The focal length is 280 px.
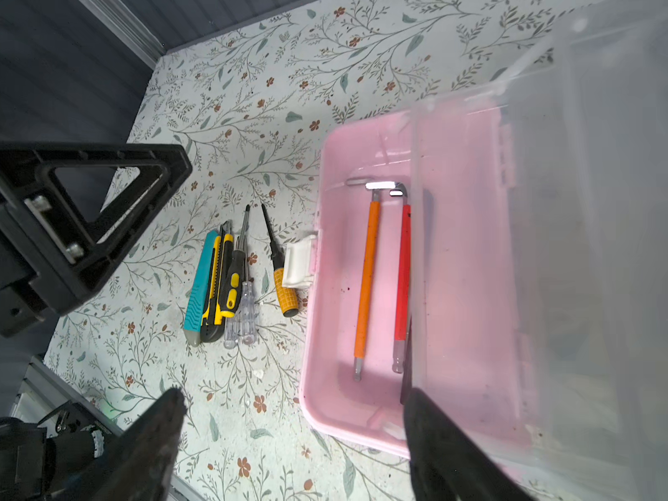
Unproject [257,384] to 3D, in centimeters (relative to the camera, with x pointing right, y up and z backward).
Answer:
(-9.4, -15.0, -32.9)

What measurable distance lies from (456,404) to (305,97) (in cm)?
40.8

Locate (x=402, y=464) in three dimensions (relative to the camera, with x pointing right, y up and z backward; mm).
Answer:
(58, -177, -264)

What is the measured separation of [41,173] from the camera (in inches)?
3.73

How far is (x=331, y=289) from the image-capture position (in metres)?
0.30

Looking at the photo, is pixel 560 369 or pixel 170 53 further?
pixel 170 53

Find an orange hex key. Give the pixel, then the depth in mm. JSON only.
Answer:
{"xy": [365, 278], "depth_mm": 306}

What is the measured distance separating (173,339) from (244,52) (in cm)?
49.9

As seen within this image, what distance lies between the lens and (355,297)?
31.4 centimetres

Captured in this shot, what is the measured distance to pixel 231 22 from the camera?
582 millimetres

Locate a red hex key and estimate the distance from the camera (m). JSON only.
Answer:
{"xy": [401, 278], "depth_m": 0.292}

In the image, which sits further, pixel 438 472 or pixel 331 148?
pixel 331 148

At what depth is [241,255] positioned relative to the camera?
36.6 cm

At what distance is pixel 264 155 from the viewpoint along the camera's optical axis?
0.42 meters

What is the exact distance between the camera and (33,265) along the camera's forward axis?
0.10 m

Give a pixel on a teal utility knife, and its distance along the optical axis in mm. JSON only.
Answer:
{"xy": [200, 286], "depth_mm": 383}

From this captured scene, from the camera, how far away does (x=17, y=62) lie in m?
0.44

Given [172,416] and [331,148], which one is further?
[331,148]

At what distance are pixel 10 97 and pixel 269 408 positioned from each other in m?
0.70

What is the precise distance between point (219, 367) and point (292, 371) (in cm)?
10.7
